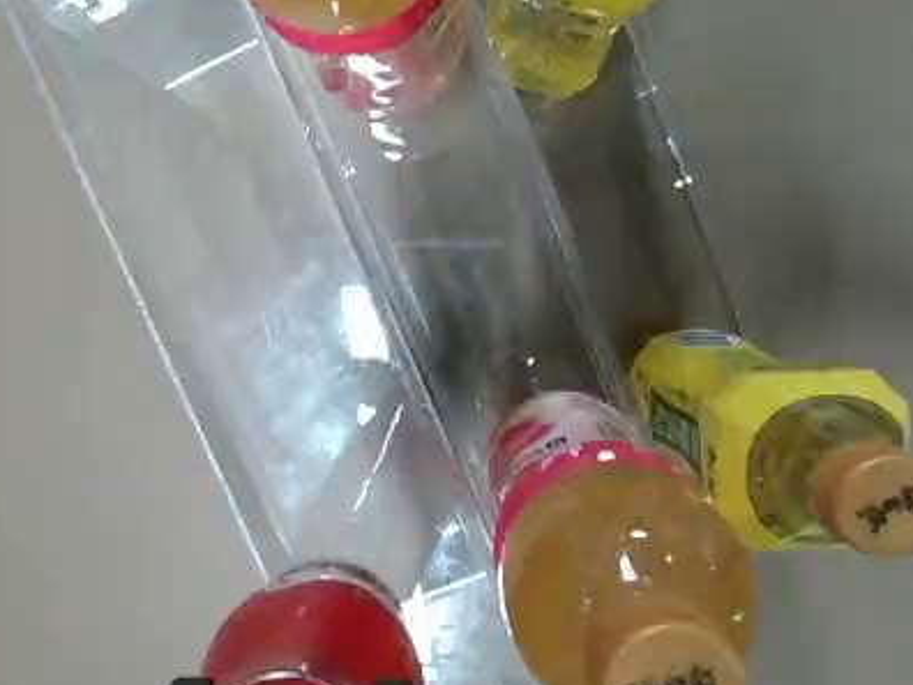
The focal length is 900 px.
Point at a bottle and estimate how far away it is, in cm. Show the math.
Pixel: (803, 457)
Edges: (760, 548), (808, 367)
Span in the image = √((808 − 760)² + (548 − 367)²) = 187 px
Real span ≈ 6.1 cm
Distance from the camera = focal length × real span ÷ span in the image = 900 × 6.1 ÷ 187 = 29.4 cm
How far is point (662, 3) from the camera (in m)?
0.425
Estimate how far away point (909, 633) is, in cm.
46.5
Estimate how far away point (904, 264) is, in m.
0.432
